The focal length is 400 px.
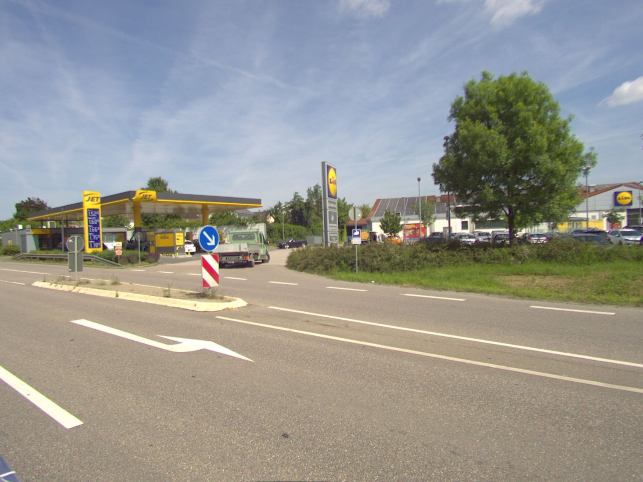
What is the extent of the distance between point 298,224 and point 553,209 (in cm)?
5931

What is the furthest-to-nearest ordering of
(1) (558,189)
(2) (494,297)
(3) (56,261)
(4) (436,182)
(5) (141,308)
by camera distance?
(3) (56,261) → (4) (436,182) → (1) (558,189) → (2) (494,297) → (5) (141,308)

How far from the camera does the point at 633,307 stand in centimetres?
897

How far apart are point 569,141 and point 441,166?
16.3ft

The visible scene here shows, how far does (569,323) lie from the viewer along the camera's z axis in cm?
740

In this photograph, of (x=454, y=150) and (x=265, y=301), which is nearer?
(x=265, y=301)

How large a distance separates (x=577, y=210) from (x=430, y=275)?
726cm

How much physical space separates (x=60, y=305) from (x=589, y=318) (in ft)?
38.9

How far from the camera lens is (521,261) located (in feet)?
51.5

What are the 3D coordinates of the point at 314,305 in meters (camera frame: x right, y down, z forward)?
(-0.18, 1.50, 9.65)

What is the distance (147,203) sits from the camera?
35476 mm

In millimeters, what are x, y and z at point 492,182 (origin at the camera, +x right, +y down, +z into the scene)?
(6817, -2261, 16585)

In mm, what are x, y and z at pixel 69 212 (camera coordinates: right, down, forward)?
(-27771, -3050, 42204)

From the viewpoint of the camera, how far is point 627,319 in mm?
7727

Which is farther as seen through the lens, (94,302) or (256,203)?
(256,203)

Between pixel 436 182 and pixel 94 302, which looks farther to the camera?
pixel 436 182

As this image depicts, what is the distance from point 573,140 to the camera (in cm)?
1561

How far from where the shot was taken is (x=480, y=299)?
34.6ft

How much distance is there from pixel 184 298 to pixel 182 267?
58.9ft

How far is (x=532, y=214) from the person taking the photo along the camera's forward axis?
16.8m

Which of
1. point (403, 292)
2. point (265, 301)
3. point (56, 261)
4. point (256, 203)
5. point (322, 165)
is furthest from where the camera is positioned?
point (256, 203)

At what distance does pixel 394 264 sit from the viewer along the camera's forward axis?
17105 millimetres

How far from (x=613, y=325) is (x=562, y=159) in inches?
409
